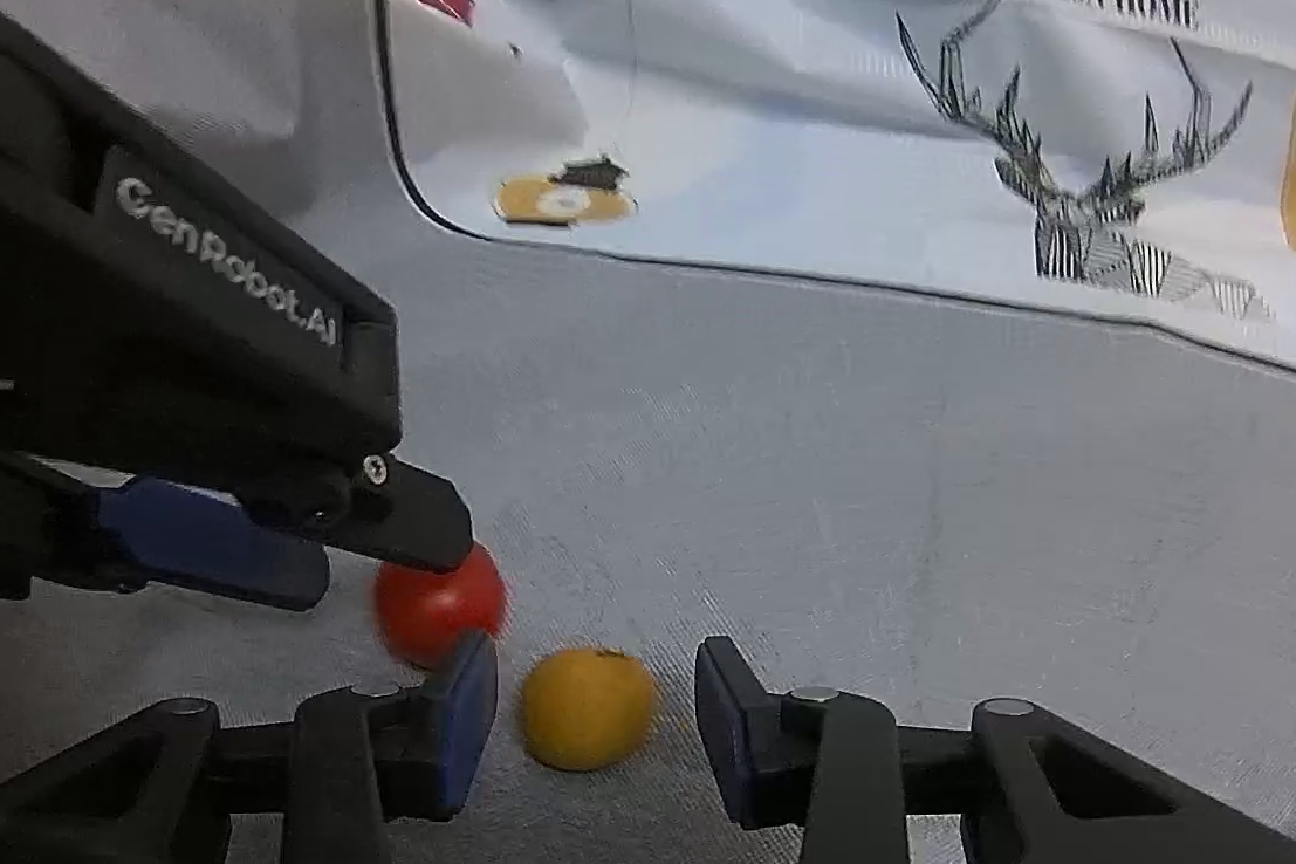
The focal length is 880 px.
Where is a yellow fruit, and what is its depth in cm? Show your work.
Position in the image: (587, 708)
Edges: (516, 709), (657, 709)
Span in the image = 657 - 516 = 141 px
Real span: about 2.9 cm
Distance = focal length * real span / span in the image = 880 * 2.9 / 141 = 18.1 cm
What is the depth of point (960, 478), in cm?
24.1
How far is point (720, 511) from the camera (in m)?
0.235
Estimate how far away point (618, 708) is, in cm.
17.1
